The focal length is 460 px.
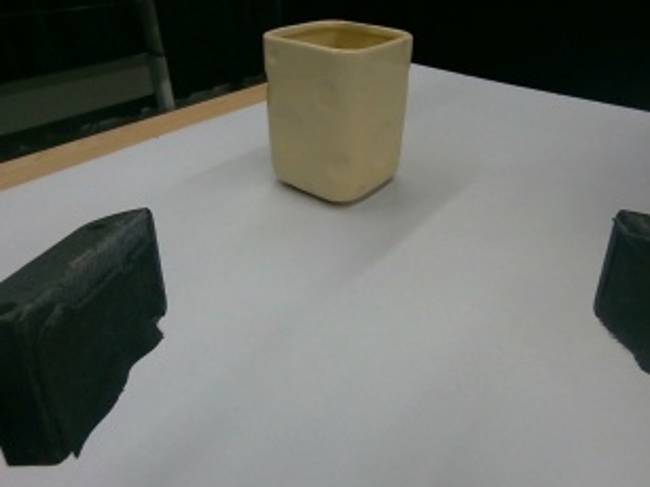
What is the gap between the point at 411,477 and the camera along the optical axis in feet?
0.57

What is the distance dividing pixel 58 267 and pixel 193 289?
20.6cm

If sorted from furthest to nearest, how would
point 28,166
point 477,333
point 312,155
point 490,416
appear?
point 28,166, point 312,155, point 477,333, point 490,416

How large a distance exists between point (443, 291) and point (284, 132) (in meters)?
0.16

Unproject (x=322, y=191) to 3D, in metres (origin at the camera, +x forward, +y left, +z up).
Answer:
(0.336, 0.001, 0.038)

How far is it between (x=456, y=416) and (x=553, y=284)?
119 millimetres

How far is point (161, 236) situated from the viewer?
308 millimetres

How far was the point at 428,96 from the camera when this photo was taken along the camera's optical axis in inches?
21.66

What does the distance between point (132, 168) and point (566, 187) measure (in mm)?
359

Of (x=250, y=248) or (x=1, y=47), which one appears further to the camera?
(x=1, y=47)

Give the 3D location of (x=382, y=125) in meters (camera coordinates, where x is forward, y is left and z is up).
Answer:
(0.320, -0.040, 0.082)

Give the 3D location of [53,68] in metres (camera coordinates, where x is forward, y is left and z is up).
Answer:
(1.666, 0.957, 0.618)

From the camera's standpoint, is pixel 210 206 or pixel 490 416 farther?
pixel 210 206

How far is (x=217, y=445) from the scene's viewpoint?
0.19 m

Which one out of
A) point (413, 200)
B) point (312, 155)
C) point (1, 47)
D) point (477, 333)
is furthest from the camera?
point (1, 47)

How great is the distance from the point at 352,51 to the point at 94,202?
214 millimetres

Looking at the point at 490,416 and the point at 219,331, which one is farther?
the point at 219,331

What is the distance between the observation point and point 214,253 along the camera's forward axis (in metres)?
0.29

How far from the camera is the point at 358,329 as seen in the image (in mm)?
240

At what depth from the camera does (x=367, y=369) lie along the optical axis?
0.717ft

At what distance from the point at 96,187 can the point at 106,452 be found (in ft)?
0.77

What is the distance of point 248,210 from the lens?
33.4 centimetres

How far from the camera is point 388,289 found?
26.6cm
